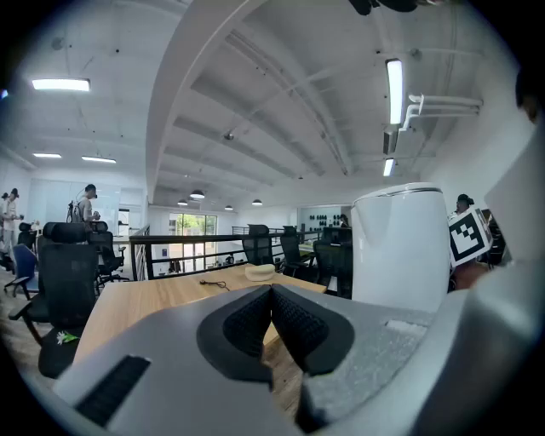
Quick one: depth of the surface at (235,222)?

Maybe 712.8cm.

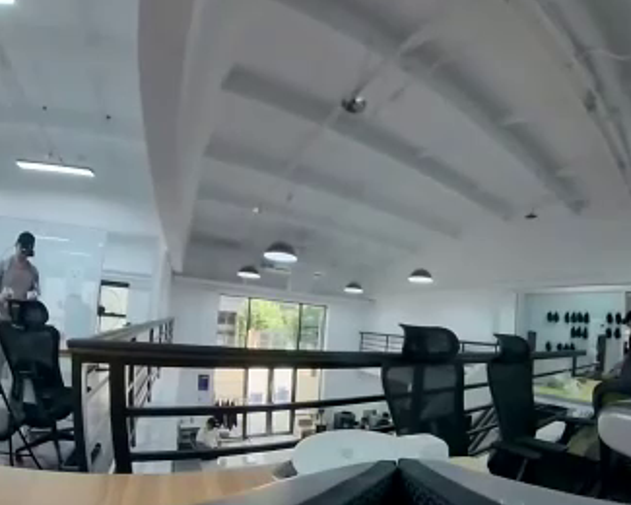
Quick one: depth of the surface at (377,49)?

Maybe 245.1cm.

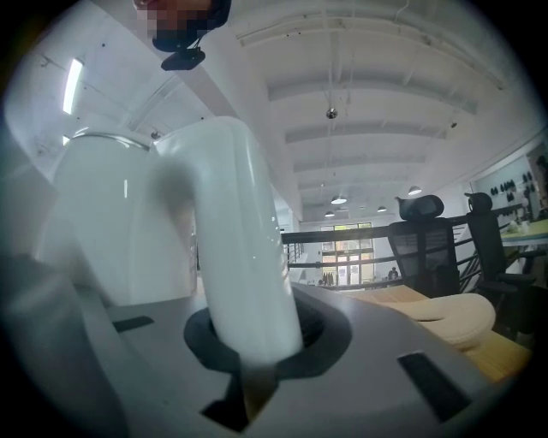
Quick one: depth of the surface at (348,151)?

Maybe 367.6cm.

